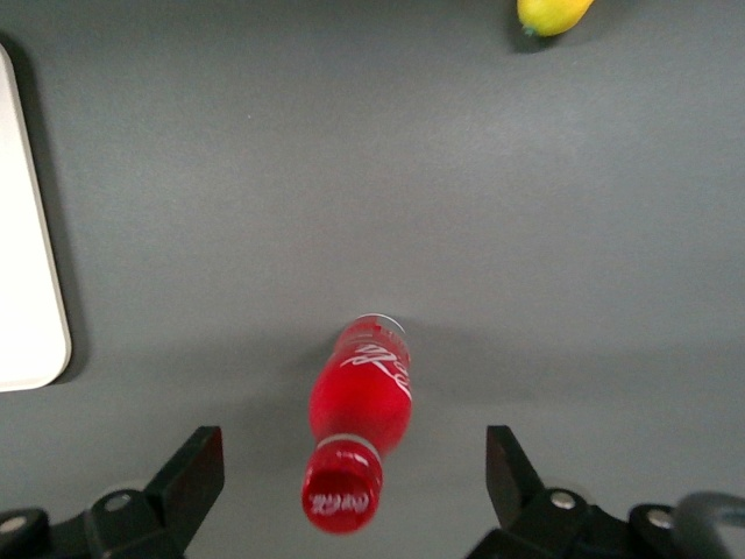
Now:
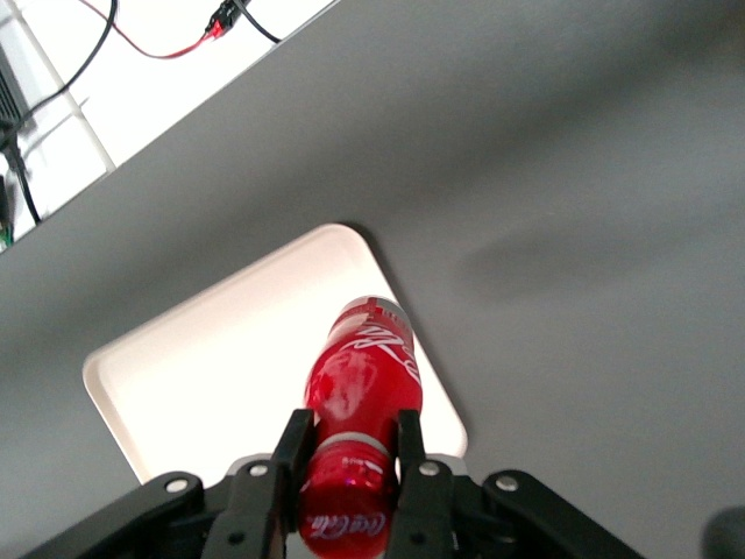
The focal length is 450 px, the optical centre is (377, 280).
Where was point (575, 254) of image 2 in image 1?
[258, 176]
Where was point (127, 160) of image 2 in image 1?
out of view
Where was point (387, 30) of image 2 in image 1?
out of view
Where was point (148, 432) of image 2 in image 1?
out of view
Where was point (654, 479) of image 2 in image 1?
[269, 473]
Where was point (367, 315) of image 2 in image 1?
out of view
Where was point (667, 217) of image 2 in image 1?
[368, 170]
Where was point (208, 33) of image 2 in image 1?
out of view
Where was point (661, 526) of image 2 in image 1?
[261, 530]
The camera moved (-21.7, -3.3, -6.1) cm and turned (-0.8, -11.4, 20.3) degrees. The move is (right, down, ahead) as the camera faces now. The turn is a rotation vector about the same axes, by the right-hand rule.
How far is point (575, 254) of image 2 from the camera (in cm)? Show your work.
In image 1: (258, 176)
Lens distortion: small
Corrected for the turn = (258, 176) rotated by (0.8, 11.4, -20.3) degrees = (320, 204)
Disparity in x = 320 − 575 = -255 px
Pixels from centre = 320 − 377 = -57 px
Depth = (focal length × move right − pixels from centre × move ahead) ÷ disparity = (450 × (-21.7) − (-57) × (-6.1)) ÷ (-255) = (-9765 − 347.7) ÷ (-255) = -10112.7 ÷ (-255) = 39.7 cm
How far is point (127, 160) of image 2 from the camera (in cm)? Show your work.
In image 1: out of view, so can't triangulate
Depth ≈ 45.3 cm
